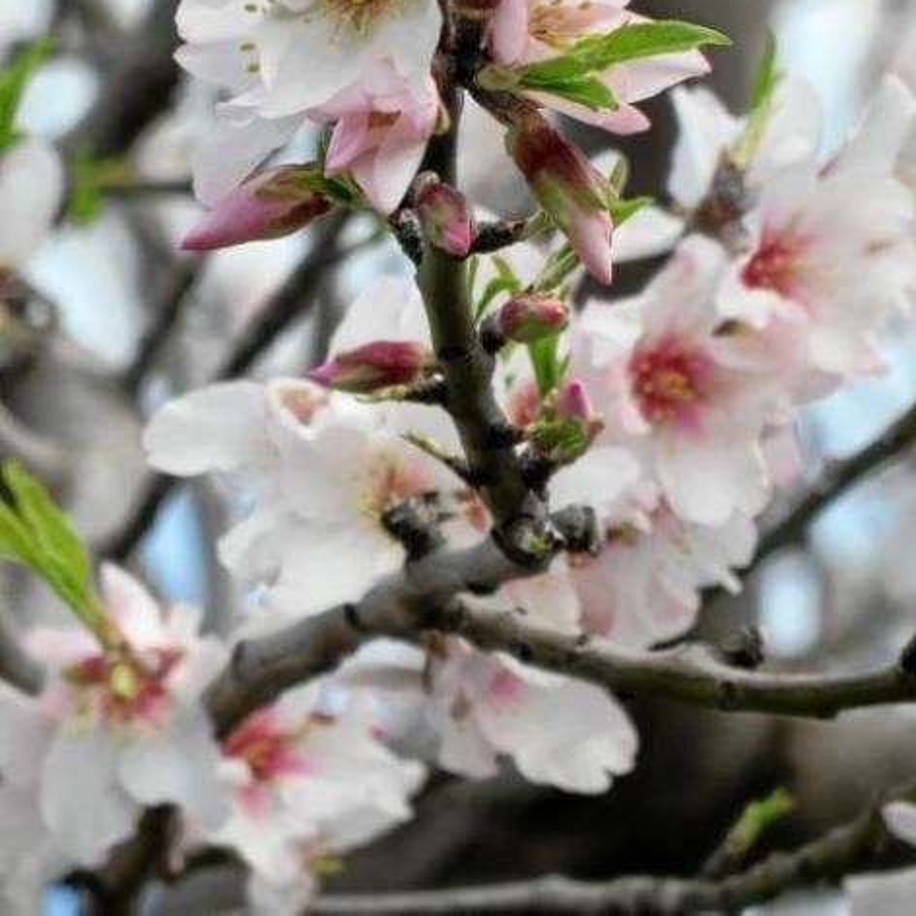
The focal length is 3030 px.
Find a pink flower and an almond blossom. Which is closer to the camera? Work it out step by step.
Pink flower: pixel (590, 12), depth ≈ 34.3 cm
Almond blossom: pixel (303, 484), depth ≈ 41.6 cm
Depths: 34.3 < 41.6
Closer to the camera: pink flower
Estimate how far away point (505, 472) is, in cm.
36.6
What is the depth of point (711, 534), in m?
0.439
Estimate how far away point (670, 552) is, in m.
0.437
